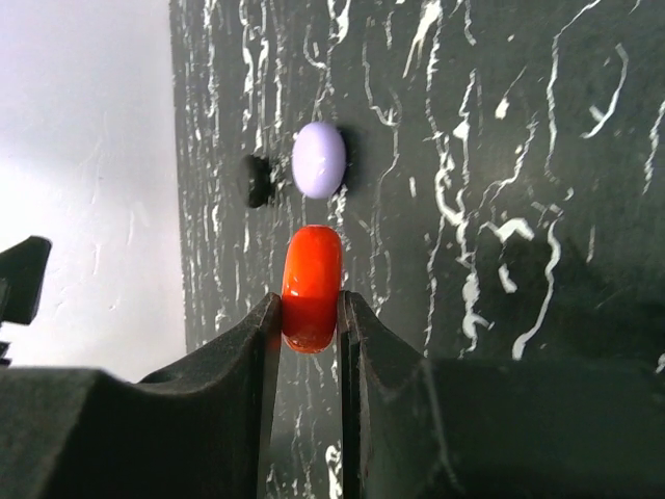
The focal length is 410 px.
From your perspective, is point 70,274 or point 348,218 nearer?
point 348,218

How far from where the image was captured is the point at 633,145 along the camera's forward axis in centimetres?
12.3

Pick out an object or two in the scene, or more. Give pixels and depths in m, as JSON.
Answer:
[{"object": "lilac puck", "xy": [318, 159], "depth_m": 0.251}, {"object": "round red puck", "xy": [313, 281], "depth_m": 0.137}, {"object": "black puck", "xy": [258, 179], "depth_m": 0.361}]

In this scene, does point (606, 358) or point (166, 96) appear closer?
point (606, 358)

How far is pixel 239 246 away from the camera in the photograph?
1.512 ft

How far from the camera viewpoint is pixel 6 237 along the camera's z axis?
2.156 ft

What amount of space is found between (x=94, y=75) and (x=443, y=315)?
736 millimetres

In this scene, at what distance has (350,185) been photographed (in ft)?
0.847

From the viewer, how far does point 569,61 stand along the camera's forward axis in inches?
5.39

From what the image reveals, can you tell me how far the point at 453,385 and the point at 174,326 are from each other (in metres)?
0.862

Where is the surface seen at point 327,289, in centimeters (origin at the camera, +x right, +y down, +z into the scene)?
(-0.2, 1.2, 13.8)

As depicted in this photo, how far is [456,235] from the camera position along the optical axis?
7.35 inches

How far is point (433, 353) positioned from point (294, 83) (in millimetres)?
227

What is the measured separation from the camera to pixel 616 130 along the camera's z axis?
12.7cm

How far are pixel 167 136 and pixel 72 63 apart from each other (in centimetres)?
17.8

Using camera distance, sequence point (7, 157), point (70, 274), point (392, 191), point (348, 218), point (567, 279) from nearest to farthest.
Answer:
point (567, 279)
point (392, 191)
point (348, 218)
point (7, 157)
point (70, 274)

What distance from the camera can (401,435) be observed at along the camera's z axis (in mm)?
53

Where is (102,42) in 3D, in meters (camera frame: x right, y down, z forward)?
(-0.385, -0.352, 0.673)
